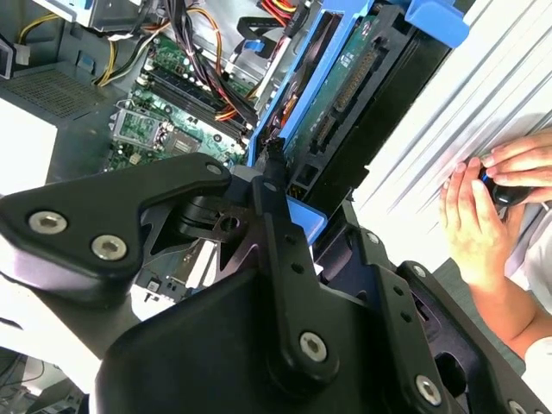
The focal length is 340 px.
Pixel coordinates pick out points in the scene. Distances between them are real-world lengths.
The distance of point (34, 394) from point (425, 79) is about 2.904 m.
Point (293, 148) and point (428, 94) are 0.364 m apart.
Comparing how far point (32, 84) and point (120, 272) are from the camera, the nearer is point (120, 272).
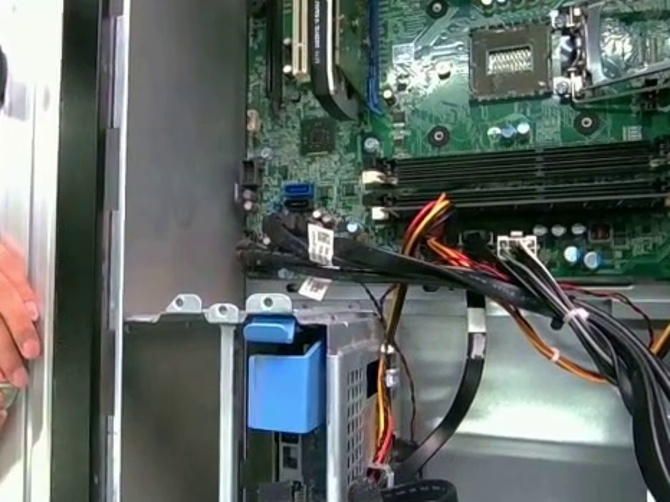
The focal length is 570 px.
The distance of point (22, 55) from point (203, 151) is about 0.252 m.
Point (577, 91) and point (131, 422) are 0.273 m apart.
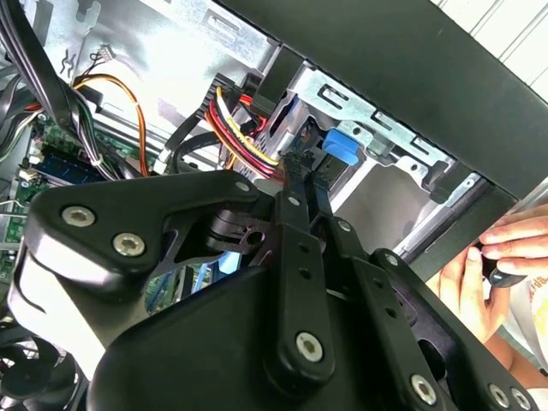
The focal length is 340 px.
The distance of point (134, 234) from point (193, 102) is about 0.242 m.
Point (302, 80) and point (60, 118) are 0.143 m apart.
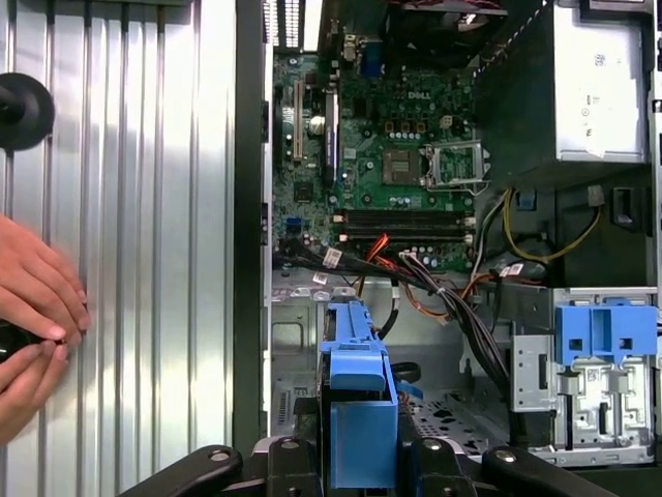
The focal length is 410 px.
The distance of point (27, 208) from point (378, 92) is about 0.410 m.
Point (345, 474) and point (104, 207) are 0.432 m apart.
